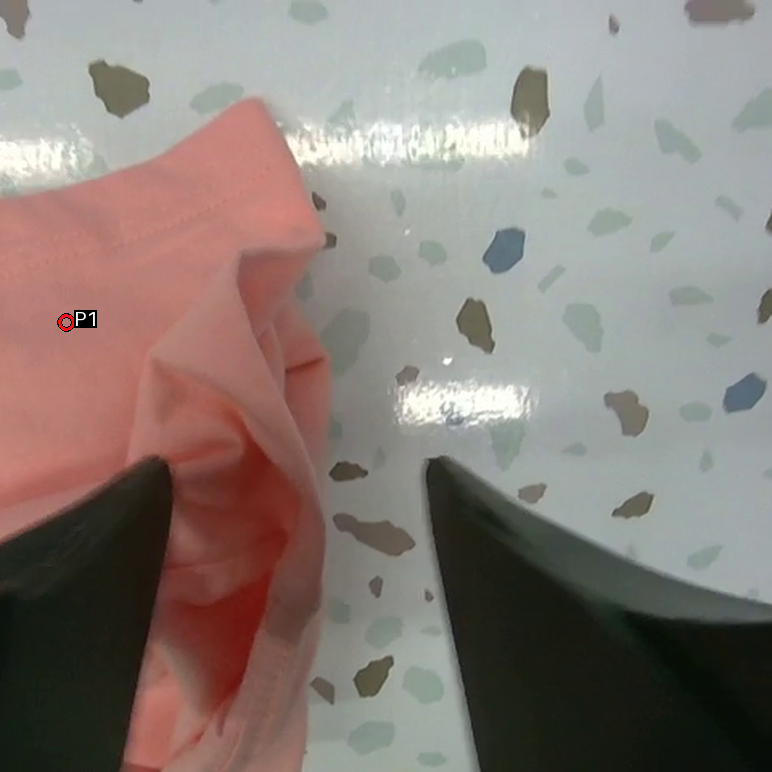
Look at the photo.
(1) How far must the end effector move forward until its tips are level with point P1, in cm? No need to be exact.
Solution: About 5 cm.
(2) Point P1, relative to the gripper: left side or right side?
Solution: I'd say left.
